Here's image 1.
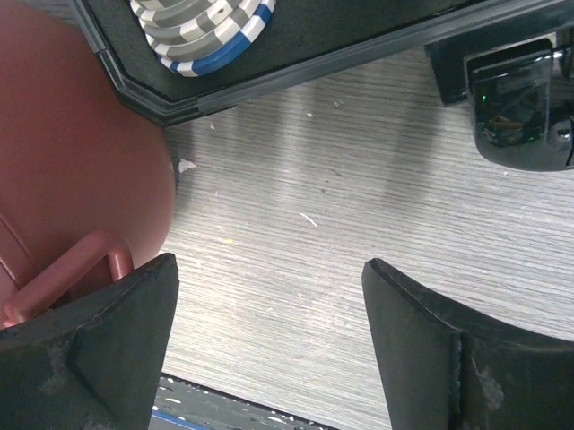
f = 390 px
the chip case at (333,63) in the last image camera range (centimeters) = 10
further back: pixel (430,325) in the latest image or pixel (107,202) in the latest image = pixel (107,202) in the latest image
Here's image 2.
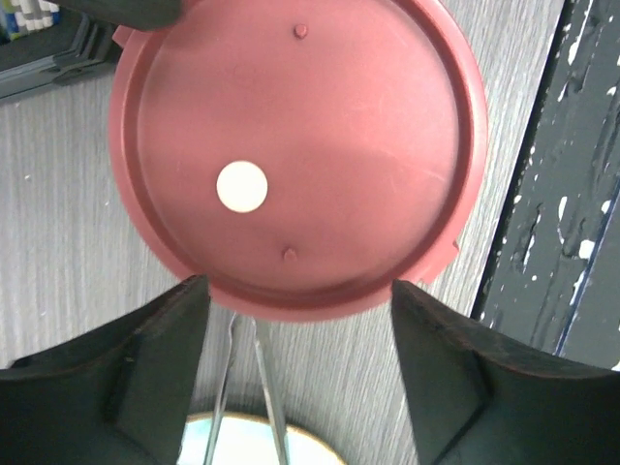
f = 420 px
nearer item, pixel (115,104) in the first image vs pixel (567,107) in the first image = pixel (567,107) in the first image
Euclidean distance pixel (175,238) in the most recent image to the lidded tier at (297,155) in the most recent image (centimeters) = 6
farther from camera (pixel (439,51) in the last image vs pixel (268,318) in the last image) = pixel (268,318) in the last image
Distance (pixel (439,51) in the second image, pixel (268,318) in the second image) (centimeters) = 13
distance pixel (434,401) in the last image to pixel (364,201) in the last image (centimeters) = 9
